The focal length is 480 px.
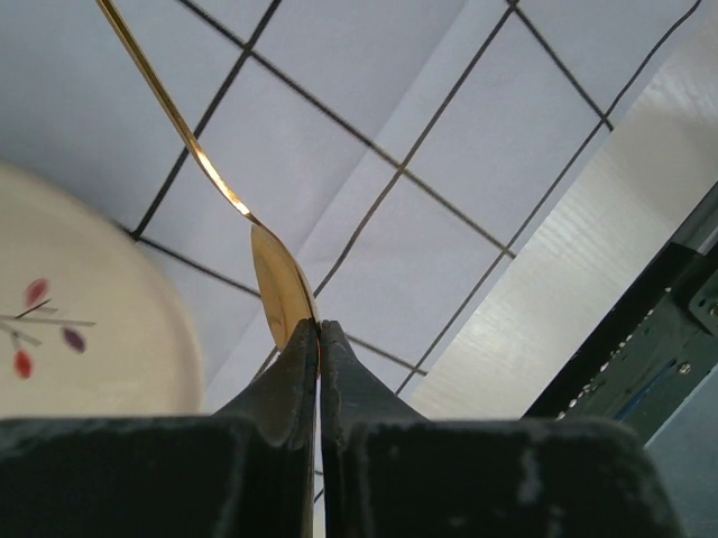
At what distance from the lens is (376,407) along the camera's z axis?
0.080 metres

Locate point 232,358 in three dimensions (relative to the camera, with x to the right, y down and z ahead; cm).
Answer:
(-5.9, 4.2, 22.2)

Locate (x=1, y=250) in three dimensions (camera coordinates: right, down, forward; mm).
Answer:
(-123, -6, 157)

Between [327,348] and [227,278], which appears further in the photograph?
[227,278]

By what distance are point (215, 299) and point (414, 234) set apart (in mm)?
98

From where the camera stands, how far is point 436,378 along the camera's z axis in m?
0.286

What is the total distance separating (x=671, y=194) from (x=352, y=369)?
285mm

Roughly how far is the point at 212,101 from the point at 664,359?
0.371m

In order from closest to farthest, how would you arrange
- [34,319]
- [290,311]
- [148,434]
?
[148,434], [290,311], [34,319]

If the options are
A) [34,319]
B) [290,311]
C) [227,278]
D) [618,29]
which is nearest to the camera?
[290,311]

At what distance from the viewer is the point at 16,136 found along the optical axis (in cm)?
15.1

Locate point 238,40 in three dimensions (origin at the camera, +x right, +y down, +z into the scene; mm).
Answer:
(-43, -81, 168)

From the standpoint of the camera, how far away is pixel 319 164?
0.656 ft

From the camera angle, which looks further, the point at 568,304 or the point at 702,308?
the point at 702,308

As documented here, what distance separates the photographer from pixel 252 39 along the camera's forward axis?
0.557 feet

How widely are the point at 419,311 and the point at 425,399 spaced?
0.064 metres

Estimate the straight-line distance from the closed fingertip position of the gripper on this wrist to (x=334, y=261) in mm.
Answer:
78

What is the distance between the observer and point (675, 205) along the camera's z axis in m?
0.310

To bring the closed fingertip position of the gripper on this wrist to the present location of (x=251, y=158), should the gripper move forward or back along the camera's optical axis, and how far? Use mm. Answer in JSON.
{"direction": "forward", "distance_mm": 38}

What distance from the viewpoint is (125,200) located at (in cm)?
17.3

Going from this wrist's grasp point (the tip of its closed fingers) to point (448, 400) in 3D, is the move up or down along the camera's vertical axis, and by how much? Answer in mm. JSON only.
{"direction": "down", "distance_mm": 62}

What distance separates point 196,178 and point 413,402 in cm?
18.1

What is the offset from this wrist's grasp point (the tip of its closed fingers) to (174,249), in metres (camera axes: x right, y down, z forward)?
(-0.062, -0.026, 0.040)

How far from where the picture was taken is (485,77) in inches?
8.51

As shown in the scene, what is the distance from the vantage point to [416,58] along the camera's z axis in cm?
19.9

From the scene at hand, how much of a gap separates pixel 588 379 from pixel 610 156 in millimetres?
164
